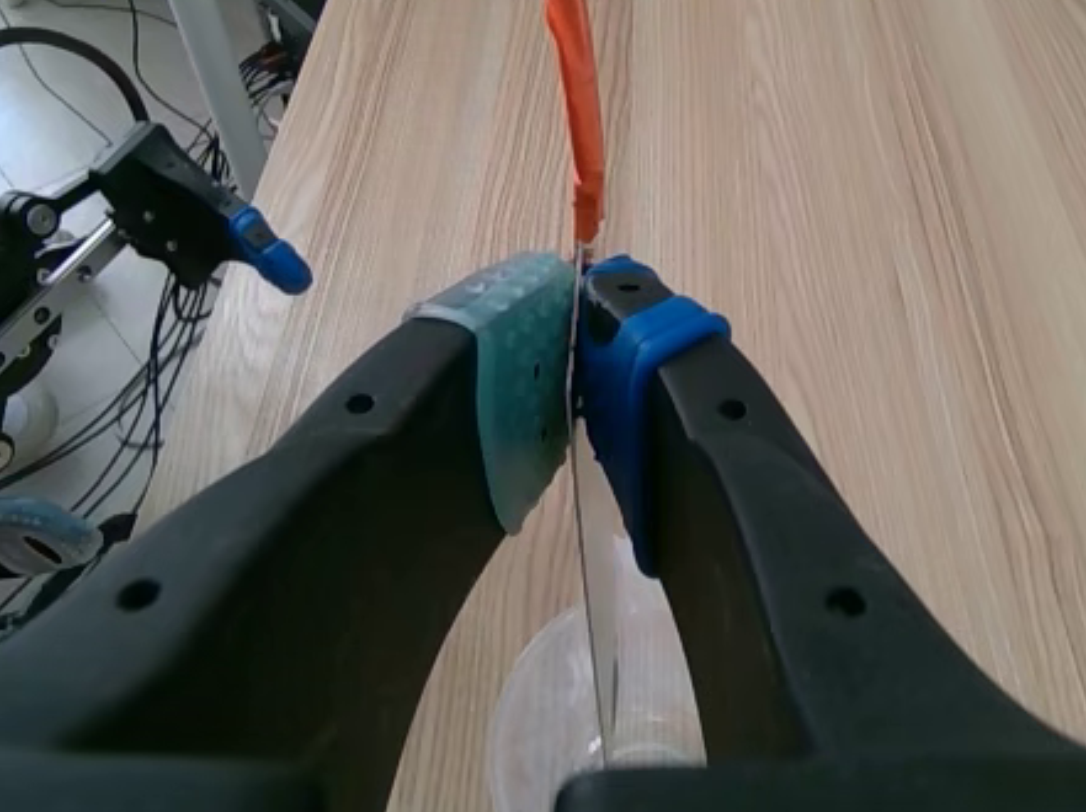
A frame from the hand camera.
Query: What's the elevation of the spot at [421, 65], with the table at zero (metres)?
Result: roughly 0.000 m
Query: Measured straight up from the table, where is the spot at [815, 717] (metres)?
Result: roughly 0.323 m
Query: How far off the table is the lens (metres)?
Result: roughly 0.382 m
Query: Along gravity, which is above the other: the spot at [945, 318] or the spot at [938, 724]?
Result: the spot at [938, 724]
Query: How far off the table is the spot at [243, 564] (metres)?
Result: roughly 0.316 m
